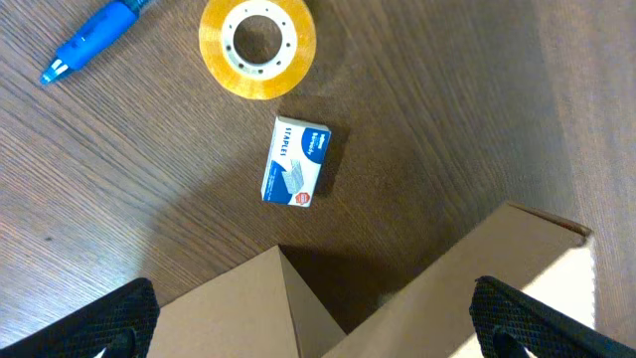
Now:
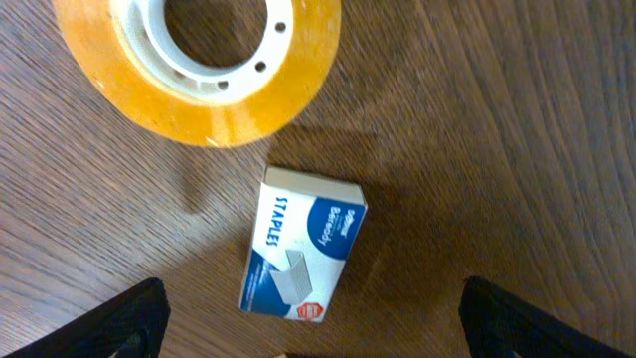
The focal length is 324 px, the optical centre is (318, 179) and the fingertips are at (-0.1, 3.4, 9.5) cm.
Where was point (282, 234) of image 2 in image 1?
[288, 149]
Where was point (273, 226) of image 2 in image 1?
[284, 144]
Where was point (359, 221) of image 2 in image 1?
[327, 140]
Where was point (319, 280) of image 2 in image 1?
[307, 177]
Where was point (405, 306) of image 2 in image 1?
[357, 207]
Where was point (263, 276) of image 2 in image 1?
[278, 176]
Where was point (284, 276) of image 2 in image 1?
[289, 175]
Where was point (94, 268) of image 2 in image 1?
[174, 183]
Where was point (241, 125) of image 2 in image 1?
[269, 90]
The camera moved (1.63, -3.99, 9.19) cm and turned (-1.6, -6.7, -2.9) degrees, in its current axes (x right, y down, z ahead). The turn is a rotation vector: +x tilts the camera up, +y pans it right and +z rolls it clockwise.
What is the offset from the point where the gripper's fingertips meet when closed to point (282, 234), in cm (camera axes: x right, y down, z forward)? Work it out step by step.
In image 1: (288, 149)
Lens distortion: small
Corrected for the turn = (288, 149) rotated by (1.6, 6.7, 2.9) degrees = (328, 139)
Shift in y = 139 - 234 = -95 px
Pixels from centre = 139 - 179 = -40 px
Depth = (focal length * move down - pixels from centre * move ahead) / shift = (324 * (-3.99) - (-40) * 9.19) / (-95) = (-1292.76 - (-367.6)) / (-95) = -925.16 / (-95) = 9.7 cm
Right of the camera = (x - centre x) * depth / focal length = (282 - 318) * 9.7 / 324 = -1.1 cm
Down from the camera = (y - centre y) * depth / focal length = (234 - 179) * 9.7 / 324 = 1.6 cm
Offset = (right, down, depth) - fingertips = (-1.1, 1.6, 9.7) - (-0.1, 3.4, 9.5) = (-1.0, -1.8, 0.2) cm
Would the fingertips close on that exact spot? maybe
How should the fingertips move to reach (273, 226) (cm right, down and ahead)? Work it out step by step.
In image 1: (284, 144)
Lens distortion: small
Corrected for the turn = (284, 144) rotated by (1.6, 6.7, 2.9) degrees = (324, 134)
Shift in y = 134 - 226 = -92 px
Pixels from centre = 134 - 179 = -45 px
Depth = (focal length * move down - pixels from centre * move ahead) / shift = (324 * (-3.99) - (-45) * 9.19) / (-92) = (-1292.76 - (-413.55)) / (-92) = -879.21 / (-92) = 9.6 cm
Right of the camera = (x - centre x) * depth / focal length = (273 - 318) * 9.6 / 324 = -1.3 cm
Down from the camera = (y - centre y) * depth / focal length = (226 - 179) * 9.6 / 324 = 1.4 cm
Offset = (right, down, depth) - fingertips = (-1.3, 1.4, 9.6) - (-0.1, 3.4, 9.5) = (-1.2, -2.0, 0.1) cm
Would the fingertips close on that exact spot? maybe
